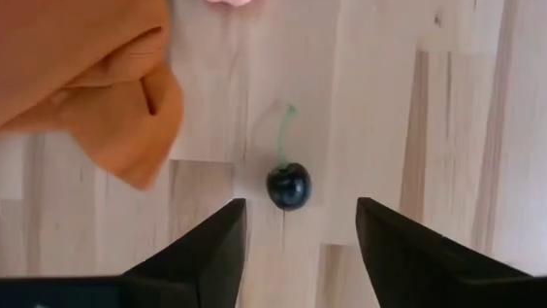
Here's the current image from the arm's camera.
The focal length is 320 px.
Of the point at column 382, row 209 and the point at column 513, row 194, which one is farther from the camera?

point at column 513, row 194

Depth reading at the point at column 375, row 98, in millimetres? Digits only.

176

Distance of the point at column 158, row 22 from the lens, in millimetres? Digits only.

152

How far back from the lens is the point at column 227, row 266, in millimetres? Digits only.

78

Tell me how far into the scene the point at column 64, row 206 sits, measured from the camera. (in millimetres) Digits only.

188

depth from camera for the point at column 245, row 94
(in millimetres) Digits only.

178

